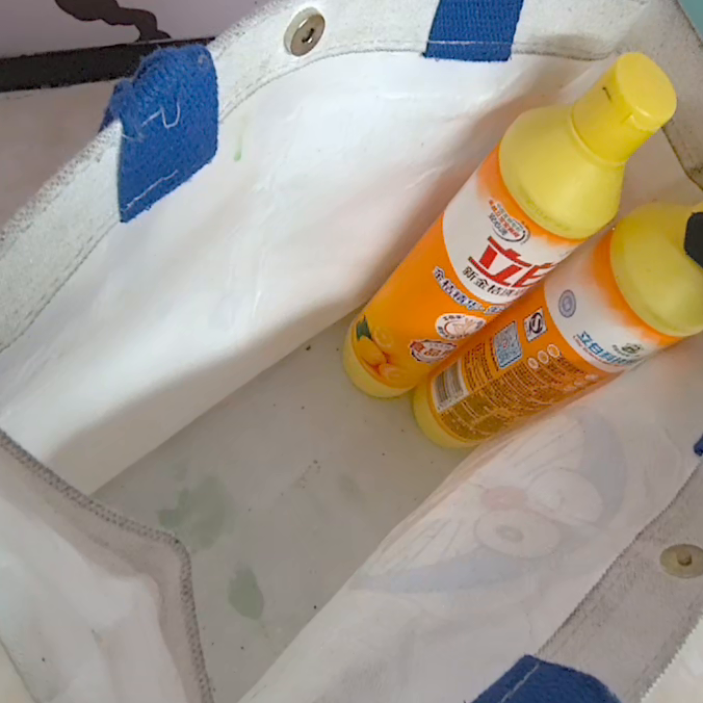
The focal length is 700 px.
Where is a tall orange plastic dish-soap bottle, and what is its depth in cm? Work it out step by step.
Pixel: (541, 196)
Opposite edges: (465, 184), (550, 269)
Apparent size = √((550 - 465)² + (269 - 184)²) = 120 px
Actual size ≈ 5.0 cm
Depth = focal length · actual size / apparent size = 700 · 5.0 / 120 = 29.2 cm
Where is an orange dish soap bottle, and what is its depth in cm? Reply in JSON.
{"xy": [624, 300], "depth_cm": 28.6}
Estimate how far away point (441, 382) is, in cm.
40.6
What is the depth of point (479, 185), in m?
0.295
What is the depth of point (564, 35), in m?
0.278
